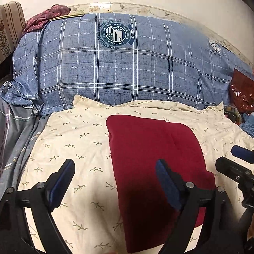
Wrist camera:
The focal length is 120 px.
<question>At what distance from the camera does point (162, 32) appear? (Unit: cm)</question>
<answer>40.2cm</answer>
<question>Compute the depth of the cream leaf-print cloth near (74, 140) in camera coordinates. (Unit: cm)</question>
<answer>29.0cm</answer>
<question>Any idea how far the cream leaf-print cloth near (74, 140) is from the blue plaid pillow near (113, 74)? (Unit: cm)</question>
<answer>29.2cm</answer>
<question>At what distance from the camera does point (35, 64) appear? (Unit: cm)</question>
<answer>33.7cm</answer>
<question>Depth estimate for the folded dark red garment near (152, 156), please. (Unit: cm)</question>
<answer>20.2cm</answer>
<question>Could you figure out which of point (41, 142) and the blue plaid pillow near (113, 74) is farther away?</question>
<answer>the blue plaid pillow near (113, 74)</answer>
